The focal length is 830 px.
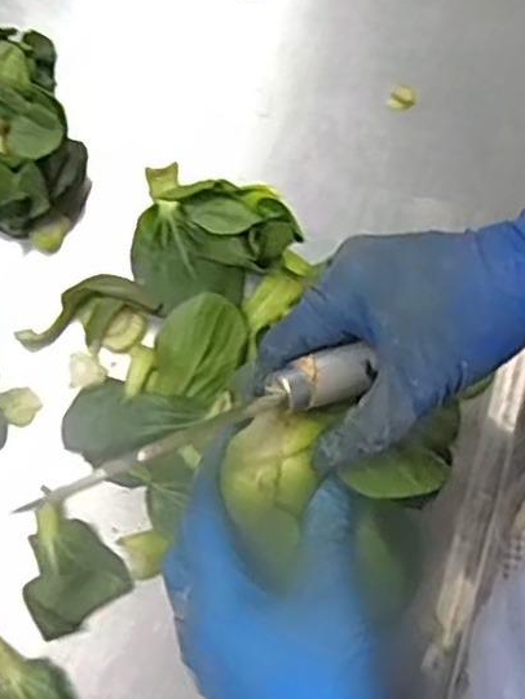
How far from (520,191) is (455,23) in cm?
13.2

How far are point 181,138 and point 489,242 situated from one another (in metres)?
0.258

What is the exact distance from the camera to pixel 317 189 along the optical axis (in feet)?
1.712

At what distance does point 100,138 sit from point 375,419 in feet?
0.999

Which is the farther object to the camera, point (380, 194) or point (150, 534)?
point (380, 194)

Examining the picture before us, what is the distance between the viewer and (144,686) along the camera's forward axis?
45.2cm

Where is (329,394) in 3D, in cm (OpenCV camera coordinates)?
(2.5, 1.7, 33.2)

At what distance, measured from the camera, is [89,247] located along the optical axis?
54.1 cm

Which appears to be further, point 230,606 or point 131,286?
point 131,286

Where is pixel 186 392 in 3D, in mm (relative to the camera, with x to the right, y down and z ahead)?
(-42, 23, 461)

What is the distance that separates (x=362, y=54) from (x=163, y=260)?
0.652ft

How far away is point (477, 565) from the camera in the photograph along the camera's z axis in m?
0.475

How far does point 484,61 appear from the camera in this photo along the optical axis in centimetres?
56.7

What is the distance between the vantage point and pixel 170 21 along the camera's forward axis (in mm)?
555

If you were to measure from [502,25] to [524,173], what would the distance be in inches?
4.65

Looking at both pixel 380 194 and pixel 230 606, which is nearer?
pixel 230 606

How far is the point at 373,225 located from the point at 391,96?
93 mm

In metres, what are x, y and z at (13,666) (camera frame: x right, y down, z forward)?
(-0.128, 0.161, 0.433)

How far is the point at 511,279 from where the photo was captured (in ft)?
1.055

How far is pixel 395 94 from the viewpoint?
0.542 meters

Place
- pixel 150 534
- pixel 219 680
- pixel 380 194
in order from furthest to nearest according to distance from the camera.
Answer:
pixel 380 194 → pixel 150 534 → pixel 219 680

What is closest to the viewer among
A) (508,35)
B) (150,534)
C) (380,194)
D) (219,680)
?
(219,680)

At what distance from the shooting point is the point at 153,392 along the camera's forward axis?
467 mm
